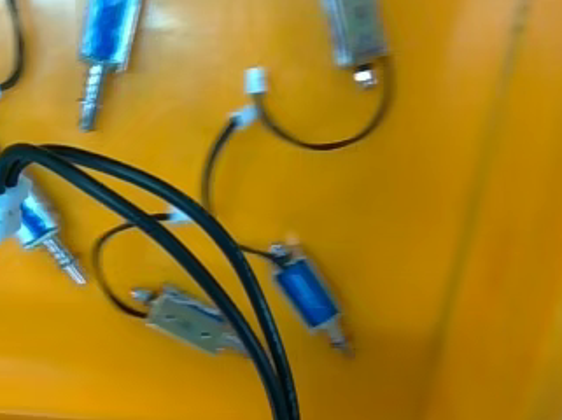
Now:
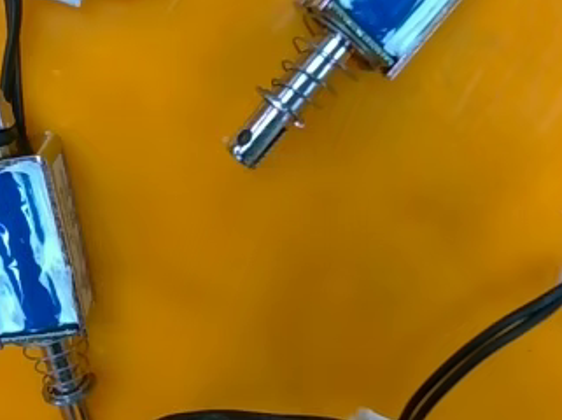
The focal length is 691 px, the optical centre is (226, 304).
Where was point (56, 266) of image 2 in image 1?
[34, 205]
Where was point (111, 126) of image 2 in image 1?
[34, 141]
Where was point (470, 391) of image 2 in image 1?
[254, 190]
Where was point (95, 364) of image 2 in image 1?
[78, 249]
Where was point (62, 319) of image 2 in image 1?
[46, 227]
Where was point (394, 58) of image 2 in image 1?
[119, 64]
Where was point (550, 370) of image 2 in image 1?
[287, 163]
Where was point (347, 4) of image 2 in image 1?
[89, 53]
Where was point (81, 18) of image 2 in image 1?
[3, 103]
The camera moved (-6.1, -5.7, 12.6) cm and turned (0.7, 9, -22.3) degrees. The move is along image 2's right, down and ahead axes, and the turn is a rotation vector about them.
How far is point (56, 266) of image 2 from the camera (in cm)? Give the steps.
In image 1: (34, 205)
Lens distortion: small
With the camera's turn undone = (34, 205) rotated by (-0.7, -9, 22.3) degrees = (-31, 118)
Shift in y = 118 − 266 = -148 px
Pixels from centre = 118 − 304 = -186 px
Depth = (focal length × move down − pixels from centre × move ahead) / shift = (691 × (-5.7) − (-186) × 12.6) / (-148) = (-3938.7 − (-2343.6)) / (-148) = -1595.1 / (-148) = 10.8 cm
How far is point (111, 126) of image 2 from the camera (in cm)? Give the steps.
In image 1: (34, 141)
Lens distortion: small
With the camera's turn undone = (34, 141) rotated by (-0.7, -9, 22.3) degrees = (-5, 57)
Shift in x = -5 − 111 = -116 px
Pixels from centre = -5 − 226 = -231 px
Depth = (focal length × move right − pixels from centre × move ahead) / shift = (691 × (-6.1) − (-231) × 12.6) / (-116) = (-4215.1 − (-2910.6)) / (-116) = -1304.5 / (-116) = 11.2 cm
